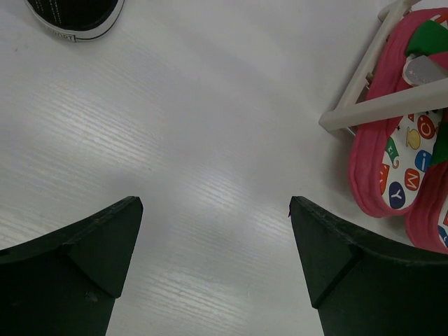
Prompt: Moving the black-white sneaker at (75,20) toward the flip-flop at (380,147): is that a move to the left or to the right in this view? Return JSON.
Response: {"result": "right"}

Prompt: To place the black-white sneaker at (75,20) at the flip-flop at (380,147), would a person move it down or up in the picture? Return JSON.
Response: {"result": "down"}

